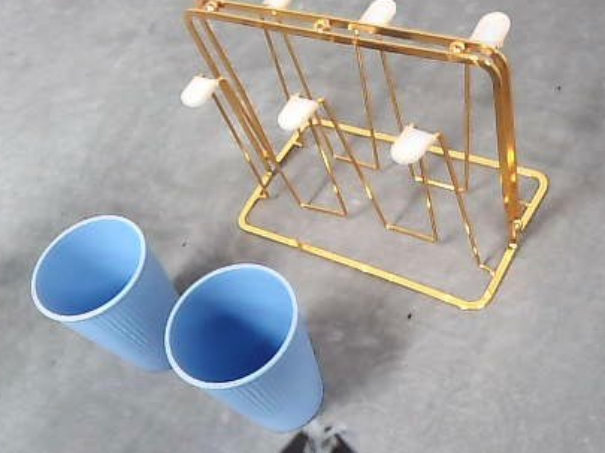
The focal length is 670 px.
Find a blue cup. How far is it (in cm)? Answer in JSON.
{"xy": [238, 340], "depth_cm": 45.0}
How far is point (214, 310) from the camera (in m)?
0.423
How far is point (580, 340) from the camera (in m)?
0.442
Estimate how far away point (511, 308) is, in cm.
46.6
